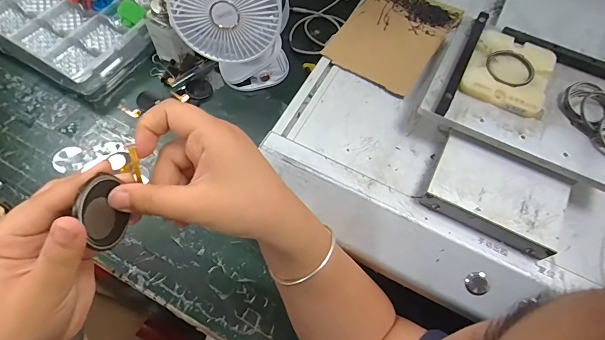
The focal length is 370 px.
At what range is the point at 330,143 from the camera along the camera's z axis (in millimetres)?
387

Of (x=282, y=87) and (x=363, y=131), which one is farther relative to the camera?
(x=282, y=87)

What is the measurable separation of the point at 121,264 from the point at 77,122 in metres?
0.24

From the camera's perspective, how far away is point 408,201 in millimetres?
358

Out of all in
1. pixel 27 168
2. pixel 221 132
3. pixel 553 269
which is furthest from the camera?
pixel 27 168

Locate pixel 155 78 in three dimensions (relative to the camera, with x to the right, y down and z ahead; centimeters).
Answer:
(-23.9, -15.0, 60.6)

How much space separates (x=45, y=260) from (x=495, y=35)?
16.75 inches

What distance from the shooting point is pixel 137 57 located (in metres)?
0.60

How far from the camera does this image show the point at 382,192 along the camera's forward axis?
362mm

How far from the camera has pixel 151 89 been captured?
1.942 feet

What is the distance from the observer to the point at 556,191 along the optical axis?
34.5 cm

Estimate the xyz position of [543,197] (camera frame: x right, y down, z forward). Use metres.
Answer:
(0.221, 0.025, 0.342)

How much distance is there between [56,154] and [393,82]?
1.544ft

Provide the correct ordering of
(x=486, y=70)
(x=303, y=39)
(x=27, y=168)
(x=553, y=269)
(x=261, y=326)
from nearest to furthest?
(x=553, y=269) → (x=486, y=70) → (x=261, y=326) → (x=27, y=168) → (x=303, y=39)

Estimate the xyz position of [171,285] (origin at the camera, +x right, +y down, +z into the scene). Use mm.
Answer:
(-160, 142, 456)

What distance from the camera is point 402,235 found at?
35.3 centimetres

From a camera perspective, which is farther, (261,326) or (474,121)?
(261,326)

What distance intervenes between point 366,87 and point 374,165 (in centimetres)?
9.9

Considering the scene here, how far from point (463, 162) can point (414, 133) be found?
0.06m

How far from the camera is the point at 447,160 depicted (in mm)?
353

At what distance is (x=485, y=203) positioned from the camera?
0.34 meters

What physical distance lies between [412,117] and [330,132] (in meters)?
0.09

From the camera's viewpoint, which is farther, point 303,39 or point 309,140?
point 303,39
